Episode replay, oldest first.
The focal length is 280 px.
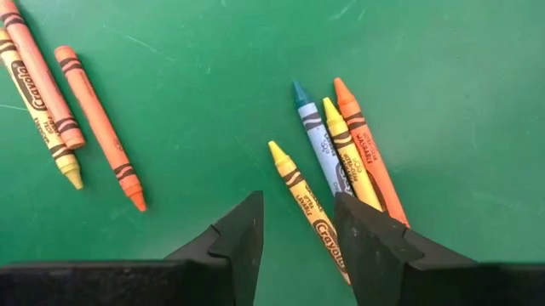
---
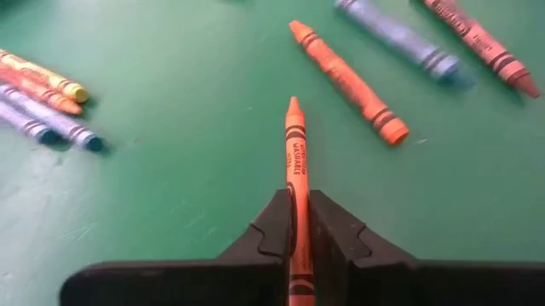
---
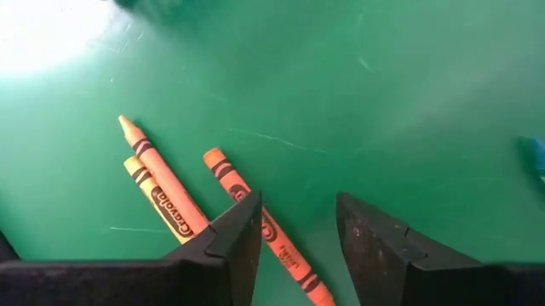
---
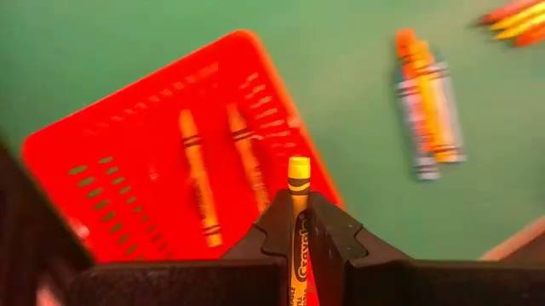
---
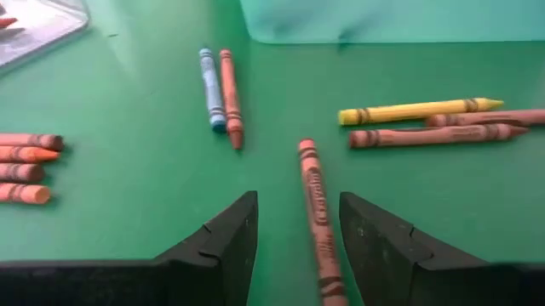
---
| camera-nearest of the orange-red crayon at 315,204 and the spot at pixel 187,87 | orange-red crayon at 315,204 |
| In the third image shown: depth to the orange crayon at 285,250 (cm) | 11.8 |
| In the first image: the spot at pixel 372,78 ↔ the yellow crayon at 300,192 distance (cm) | 6.5 |
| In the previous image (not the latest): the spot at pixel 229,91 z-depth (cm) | 17.2 |
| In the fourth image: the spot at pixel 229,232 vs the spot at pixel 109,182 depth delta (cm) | 3.1 |
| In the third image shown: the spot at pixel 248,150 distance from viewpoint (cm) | 12.4 |
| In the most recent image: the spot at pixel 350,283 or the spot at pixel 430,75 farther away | spot at pixel 430,75 |
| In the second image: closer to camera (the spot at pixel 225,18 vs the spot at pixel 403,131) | spot at pixel 403,131 |
